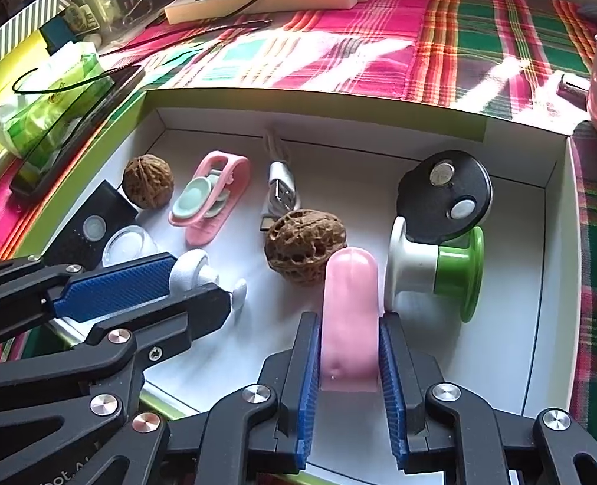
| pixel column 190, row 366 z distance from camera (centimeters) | 13.8 |
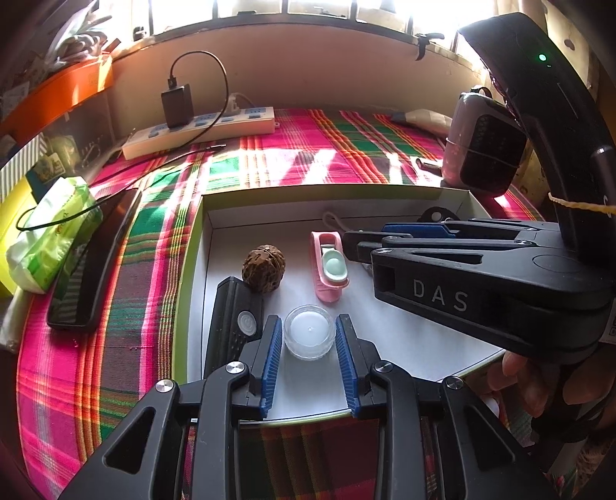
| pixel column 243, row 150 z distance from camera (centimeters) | 27.0 |
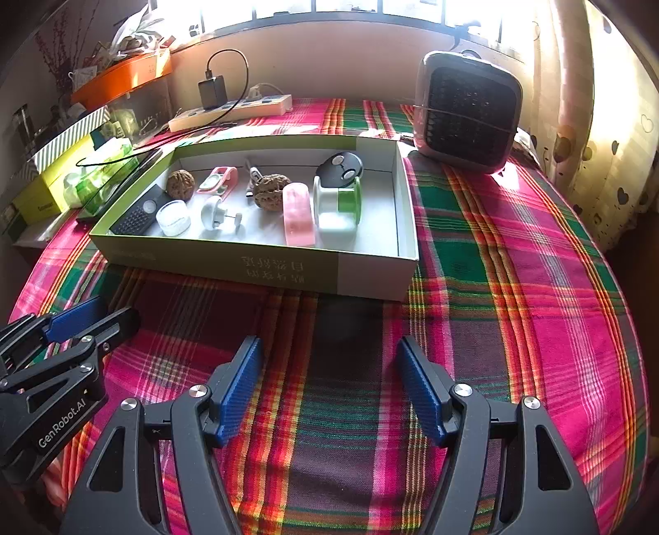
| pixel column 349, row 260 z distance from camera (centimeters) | 11.6 |
